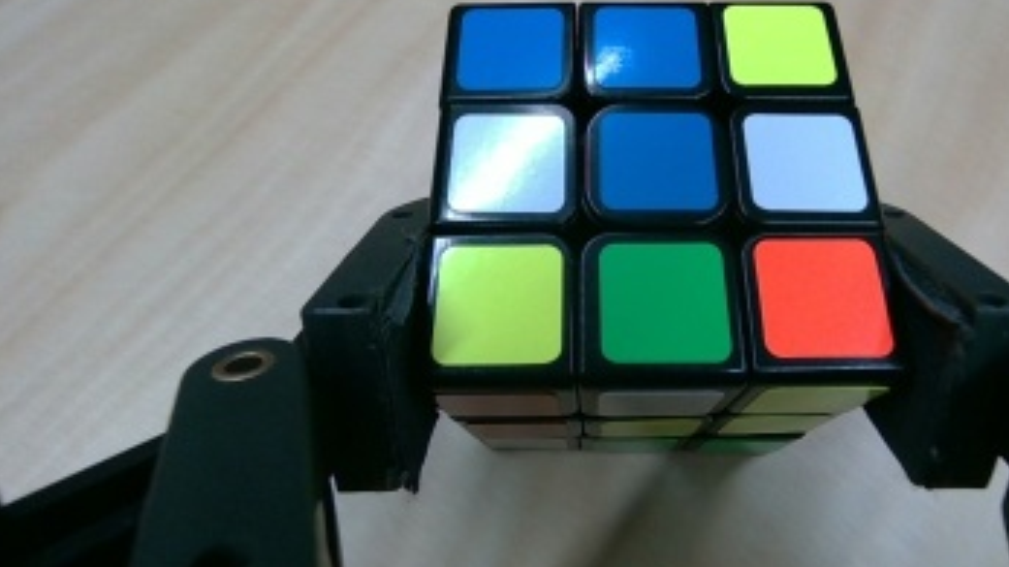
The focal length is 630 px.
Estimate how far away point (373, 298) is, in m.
0.074
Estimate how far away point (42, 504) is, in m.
0.063
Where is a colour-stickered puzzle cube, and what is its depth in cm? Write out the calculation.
Location: (658, 303)
Opposite edges: (431, 228), (879, 228)
Size in the image = 879 − 431 = 448 px
Physical size ≈ 6.0 cm
Depth = focal length × physical size ÷ size in the image = 630 × 6.0 ÷ 448 = 8.4 cm
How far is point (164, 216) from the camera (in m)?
0.165
